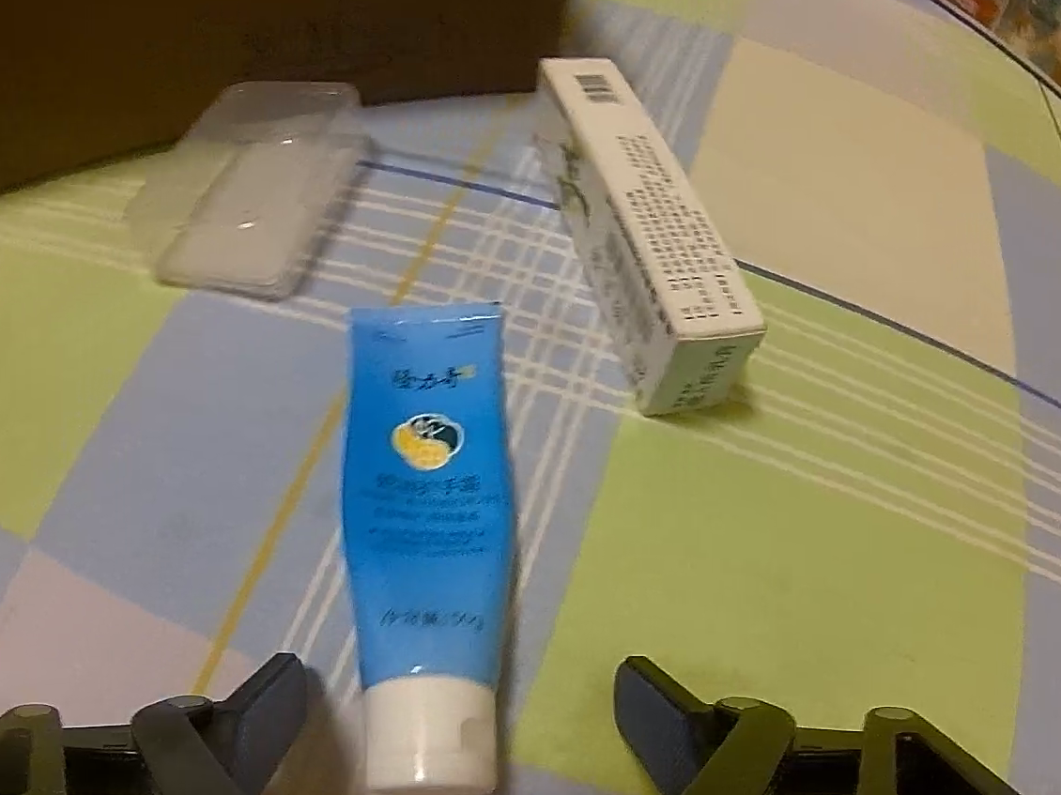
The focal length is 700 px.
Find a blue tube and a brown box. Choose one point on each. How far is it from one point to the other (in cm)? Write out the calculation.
Blue tube: pixel (429, 511), depth ≈ 17.1 cm
Brown box: pixel (133, 13), depth ≈ 18.7 cm
Gap across the image ≈ 20.9 cm
Depth gap = 18.7 − 17.1 = 1.6 cm
Distance = √(gap across the image² + depth gap²) = √(20.9² + 1.6²) = 21.0 cm
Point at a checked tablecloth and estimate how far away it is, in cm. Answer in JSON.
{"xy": [791, 558], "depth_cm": 17.8}
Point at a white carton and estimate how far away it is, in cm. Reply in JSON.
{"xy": [659, 229], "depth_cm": 17.5}
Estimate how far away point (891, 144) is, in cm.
25.3
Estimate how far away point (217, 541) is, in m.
0.18
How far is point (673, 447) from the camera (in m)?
0.19
